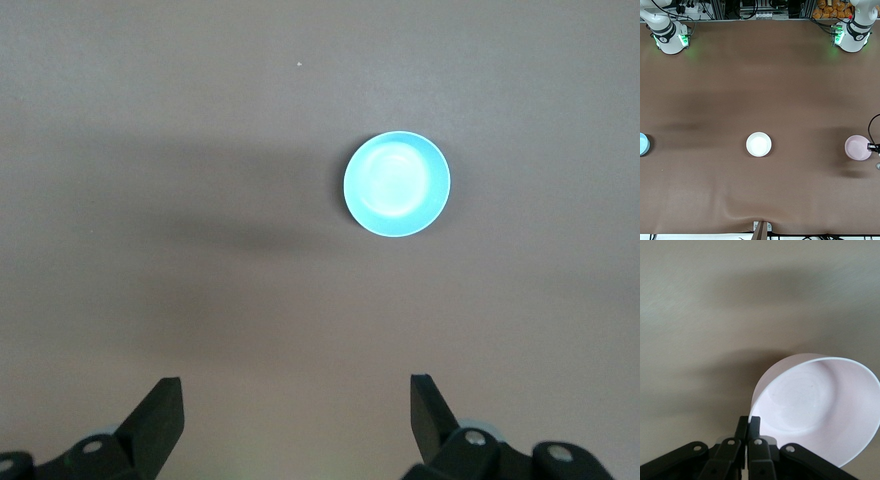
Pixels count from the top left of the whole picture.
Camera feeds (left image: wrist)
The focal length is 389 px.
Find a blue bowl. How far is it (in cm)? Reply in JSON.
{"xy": [397, 184], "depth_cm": 46.9}
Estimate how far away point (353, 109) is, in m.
0.454
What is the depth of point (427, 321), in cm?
52.0
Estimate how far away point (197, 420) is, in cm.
57.8
